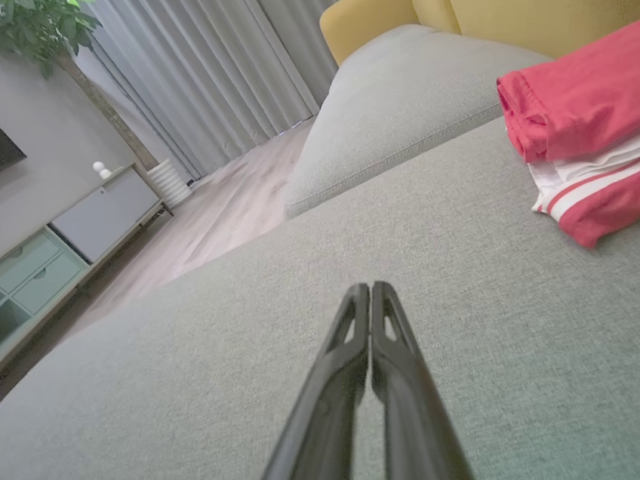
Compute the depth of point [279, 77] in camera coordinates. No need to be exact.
That's 358 cm.
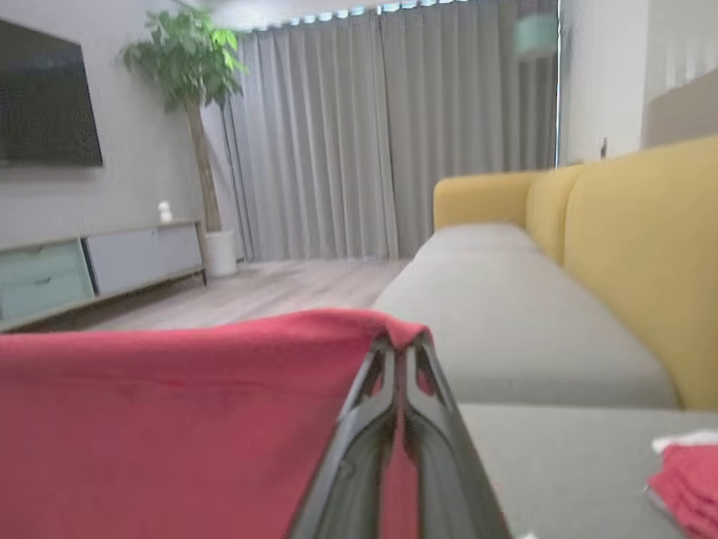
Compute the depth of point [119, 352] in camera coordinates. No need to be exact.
That's 14 cm.
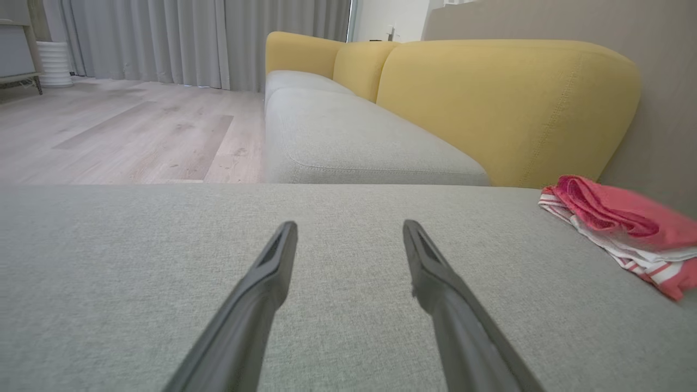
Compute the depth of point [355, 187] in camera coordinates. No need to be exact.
That's 40 cm.
